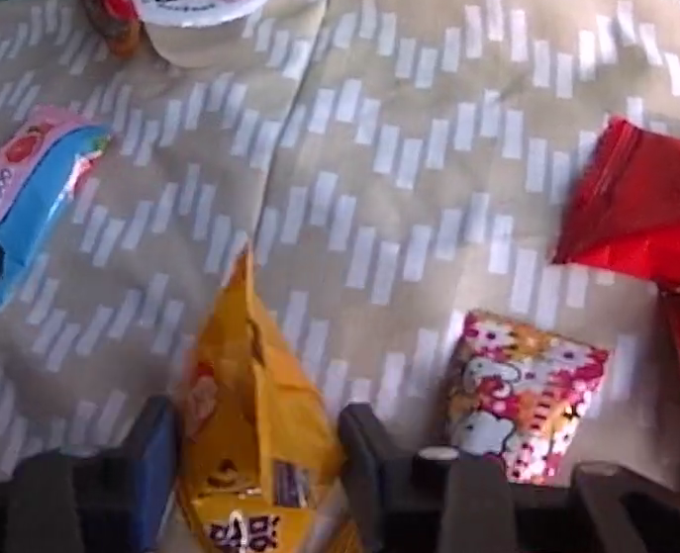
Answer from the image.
Prompt: From the camera, how far is the point at (466, 233)? (Unit: m) A rough figure will do. Number only.
Response: 0.19

Prompt: Where along the depth axis is the point at (206, 149), counting from the camera? (Unit: m) A rough figure will do. Number only.
Response: 0.21

Prompt: Give an estimate of the distance between the point at (300, 212) and the point at (454, 341). (Unit: m) A rough figure will do. Number only.
Response: 0.05

Prompt: Does the point at (430, 190) appear closer to the camera than the point at (640, 405) in this picture?
Response: Nope.

